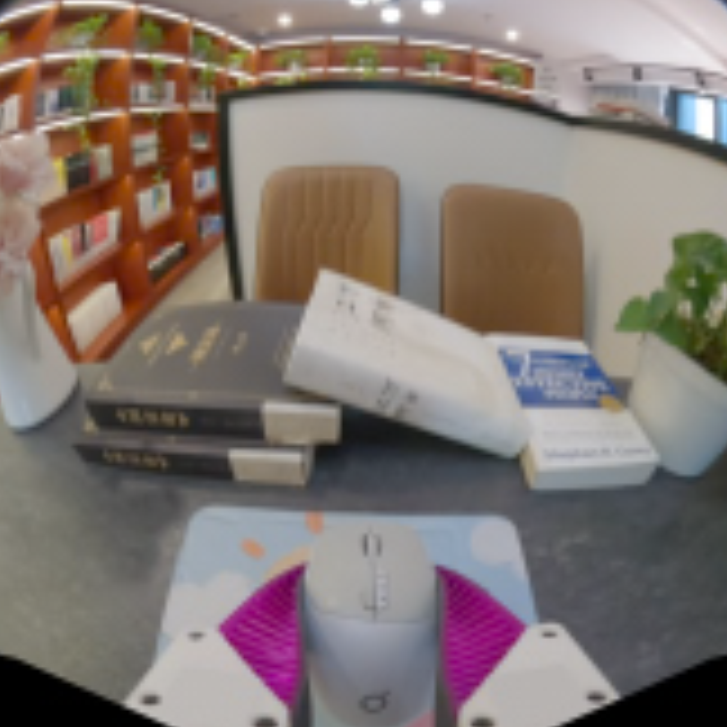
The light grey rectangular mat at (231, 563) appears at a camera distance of 0.240 m.
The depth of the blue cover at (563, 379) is 0.383 m.
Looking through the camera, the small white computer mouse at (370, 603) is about 0.108 m away.
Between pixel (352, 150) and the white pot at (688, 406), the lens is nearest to the white pot at (688, 406).
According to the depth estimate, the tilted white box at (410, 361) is 0.314 m from the camera.
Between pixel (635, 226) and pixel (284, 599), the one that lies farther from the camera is pixel (635, 226).
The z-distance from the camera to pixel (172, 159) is 2.416 m.
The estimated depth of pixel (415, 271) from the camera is 1.308 m.
